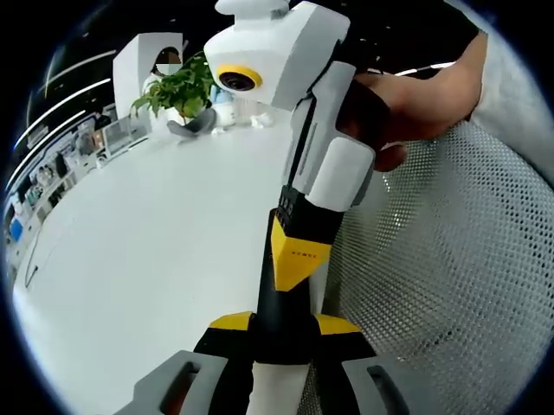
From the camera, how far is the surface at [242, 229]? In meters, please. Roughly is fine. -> About 0.19 meters from the camera.
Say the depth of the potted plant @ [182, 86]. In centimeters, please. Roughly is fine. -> Close to 40 centimeters.
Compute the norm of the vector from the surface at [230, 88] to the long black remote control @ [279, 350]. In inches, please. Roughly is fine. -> Around 6 inches, point to point.
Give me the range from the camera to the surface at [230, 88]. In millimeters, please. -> Looks like 83 millimeters.
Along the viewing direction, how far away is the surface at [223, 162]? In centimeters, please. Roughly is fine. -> I'd say 32 centimeters.
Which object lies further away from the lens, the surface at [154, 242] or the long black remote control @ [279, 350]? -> It's the surface at [154, 242].
